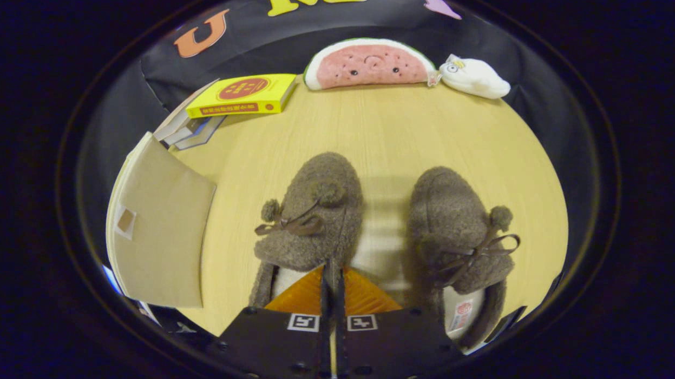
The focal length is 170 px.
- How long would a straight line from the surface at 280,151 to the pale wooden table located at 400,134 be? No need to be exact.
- Approx. 191 millimetres
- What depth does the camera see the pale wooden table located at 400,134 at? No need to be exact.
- Approx. 246 millimetres
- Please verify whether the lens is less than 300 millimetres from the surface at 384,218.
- Yes
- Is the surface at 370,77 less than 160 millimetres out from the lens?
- No
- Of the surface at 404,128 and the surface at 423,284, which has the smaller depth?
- The surface at 423,284
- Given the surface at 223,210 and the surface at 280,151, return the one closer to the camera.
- The surface at 223,210
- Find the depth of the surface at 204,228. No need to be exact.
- Approx. 208 millimetres
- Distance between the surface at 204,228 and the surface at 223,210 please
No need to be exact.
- Approx. 53 millimetres
